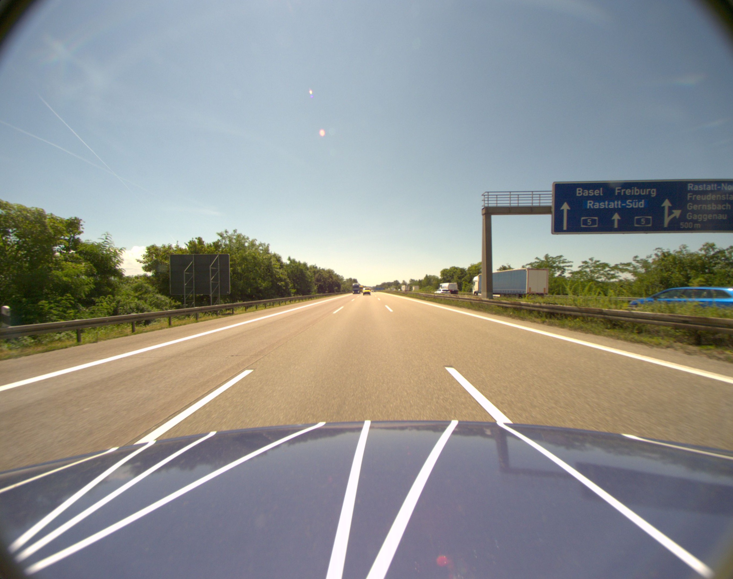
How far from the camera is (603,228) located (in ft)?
56.7

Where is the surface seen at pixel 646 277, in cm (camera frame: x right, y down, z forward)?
(2877, -158, 2664)

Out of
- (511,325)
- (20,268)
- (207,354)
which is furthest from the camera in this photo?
(20,268)

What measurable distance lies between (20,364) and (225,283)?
13157 mm

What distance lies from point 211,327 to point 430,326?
10.3 meters

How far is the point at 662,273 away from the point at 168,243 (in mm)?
46194

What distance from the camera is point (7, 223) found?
10.0m

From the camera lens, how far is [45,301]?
11767 mm

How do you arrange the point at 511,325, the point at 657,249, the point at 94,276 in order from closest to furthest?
1. the point at 511,325
2. the point at 94,276
3. the point at 657,249

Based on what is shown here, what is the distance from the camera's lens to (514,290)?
3370cm

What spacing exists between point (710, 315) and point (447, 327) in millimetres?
6391

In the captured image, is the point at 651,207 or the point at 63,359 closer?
the point at 63,359

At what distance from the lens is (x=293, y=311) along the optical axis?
19.8m

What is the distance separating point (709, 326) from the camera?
529 cm

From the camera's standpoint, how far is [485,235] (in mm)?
17610

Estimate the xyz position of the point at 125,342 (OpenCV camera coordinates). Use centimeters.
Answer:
(-853, 176, 906)

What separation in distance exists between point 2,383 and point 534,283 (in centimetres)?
3622

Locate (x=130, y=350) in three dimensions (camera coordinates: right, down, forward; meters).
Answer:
(-7.16, 1.75, 7.75)

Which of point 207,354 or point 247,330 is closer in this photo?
point 207,354

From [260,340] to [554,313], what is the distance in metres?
10.7

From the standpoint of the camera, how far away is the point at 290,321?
45.1ft

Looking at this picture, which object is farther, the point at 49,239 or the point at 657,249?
the point at 657,249

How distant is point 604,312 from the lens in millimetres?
7665
